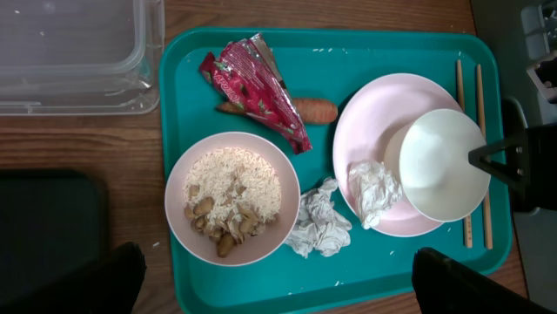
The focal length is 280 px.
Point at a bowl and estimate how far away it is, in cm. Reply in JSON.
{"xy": [259, 245], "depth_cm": 27.1}
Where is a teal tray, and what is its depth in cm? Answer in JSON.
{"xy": [289, 283], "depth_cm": 30.9}
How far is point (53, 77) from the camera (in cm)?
17.9
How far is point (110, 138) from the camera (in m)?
0.274
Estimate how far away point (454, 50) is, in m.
0.363
